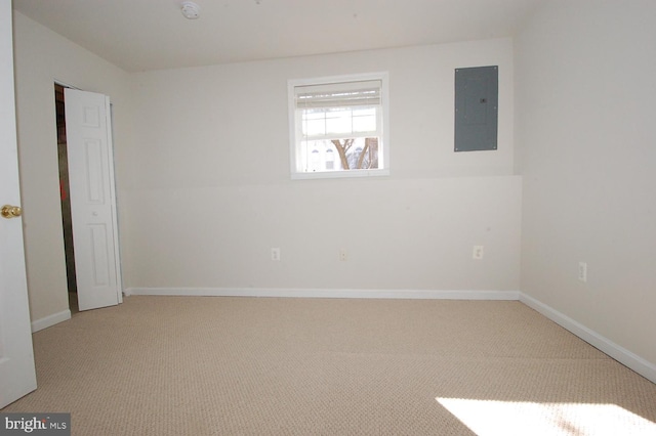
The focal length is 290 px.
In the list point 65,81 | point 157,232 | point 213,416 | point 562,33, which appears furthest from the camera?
point 157,232

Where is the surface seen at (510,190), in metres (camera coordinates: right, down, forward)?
(1.75, -0.26, 2.81)

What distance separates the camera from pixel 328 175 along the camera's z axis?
10.1 ft

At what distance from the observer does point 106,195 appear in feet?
9.61

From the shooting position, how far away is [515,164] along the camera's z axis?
2.85 metres

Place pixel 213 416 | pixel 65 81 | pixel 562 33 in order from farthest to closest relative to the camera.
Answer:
1. pixel 65 81
2. pixel 562 33
3. pixel 213 416

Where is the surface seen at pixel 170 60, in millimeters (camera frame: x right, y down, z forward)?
(-1662, -1662, 3098)

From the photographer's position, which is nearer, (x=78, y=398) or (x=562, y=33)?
(x=78, y=398)

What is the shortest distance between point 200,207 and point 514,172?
325cm

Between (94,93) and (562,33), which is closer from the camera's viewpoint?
(562,33)

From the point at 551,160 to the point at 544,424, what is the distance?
6.25 ft

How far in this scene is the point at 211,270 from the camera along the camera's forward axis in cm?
325

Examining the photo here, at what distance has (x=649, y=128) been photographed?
154 centimetres

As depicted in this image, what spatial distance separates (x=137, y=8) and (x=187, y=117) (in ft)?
3.67

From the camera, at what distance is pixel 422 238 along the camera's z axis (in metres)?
2.96

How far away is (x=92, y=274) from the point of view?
2898 millimetres

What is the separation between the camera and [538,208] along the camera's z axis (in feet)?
8.27

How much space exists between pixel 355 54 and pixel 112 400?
10.9 ft

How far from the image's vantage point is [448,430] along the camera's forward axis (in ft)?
4.08

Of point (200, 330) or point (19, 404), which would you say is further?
point (200, 330)

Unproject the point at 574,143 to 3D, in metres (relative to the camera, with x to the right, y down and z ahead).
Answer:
(1.75, -0.53, 2.08)

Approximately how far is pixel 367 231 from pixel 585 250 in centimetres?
170

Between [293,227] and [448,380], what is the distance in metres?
2.00
